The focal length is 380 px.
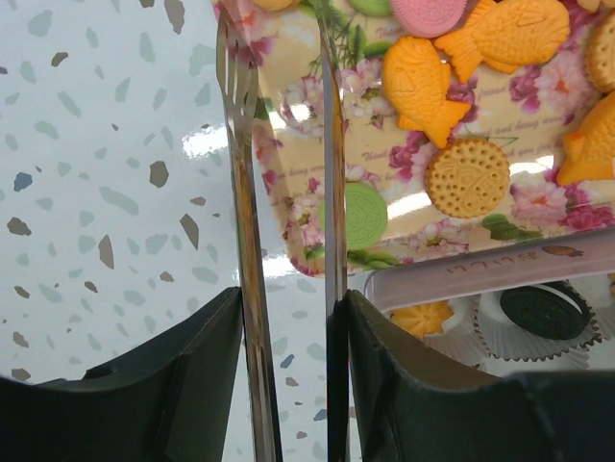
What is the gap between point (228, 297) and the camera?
0.127 metres

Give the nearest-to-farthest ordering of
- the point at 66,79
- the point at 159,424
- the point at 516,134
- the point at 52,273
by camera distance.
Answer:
the point at 159,424
the point at 516,134
the point at 66,79
the point at 52,273

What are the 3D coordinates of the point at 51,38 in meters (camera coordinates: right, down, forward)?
(-0.170, -0.127, 0.241)

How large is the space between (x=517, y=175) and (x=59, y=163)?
1.022 feet

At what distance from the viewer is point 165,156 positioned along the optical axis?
0.256 meters

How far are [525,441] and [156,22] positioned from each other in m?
0.273

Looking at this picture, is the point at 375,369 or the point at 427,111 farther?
the point at 427,111

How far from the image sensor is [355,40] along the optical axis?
0.215 metres

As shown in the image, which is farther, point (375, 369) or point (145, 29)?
point (145, 29)

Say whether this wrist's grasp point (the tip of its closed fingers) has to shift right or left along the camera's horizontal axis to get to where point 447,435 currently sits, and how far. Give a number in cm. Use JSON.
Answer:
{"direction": "right", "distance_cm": 2.6}

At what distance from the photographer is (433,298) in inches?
7.99

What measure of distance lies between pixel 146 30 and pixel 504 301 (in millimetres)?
283

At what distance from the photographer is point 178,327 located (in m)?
0.101

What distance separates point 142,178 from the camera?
0.864 feet

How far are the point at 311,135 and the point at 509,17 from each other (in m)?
0.120

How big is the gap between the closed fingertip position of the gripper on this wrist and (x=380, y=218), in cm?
11.0

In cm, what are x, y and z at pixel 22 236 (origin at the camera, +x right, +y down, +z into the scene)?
(-22.9, 0.2, 29.2)

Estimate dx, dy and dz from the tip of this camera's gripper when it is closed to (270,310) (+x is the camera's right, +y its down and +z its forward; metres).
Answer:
(-0.024, 0.033, 0.136)

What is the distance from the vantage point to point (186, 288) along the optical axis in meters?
0.288

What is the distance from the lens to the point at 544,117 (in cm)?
21.4

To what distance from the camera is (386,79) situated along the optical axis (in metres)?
0.203

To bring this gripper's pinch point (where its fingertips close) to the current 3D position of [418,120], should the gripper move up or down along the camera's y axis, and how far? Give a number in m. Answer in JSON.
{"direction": "up", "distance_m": 0.088}

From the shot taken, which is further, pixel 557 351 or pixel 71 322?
pixel 71 322

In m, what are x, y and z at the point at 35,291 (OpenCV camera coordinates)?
(-0.231, 0.047, 0.308)

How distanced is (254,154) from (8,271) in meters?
0.242

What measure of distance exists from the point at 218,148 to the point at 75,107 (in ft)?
0.340

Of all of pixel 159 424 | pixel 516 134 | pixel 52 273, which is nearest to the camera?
pixel 159 424
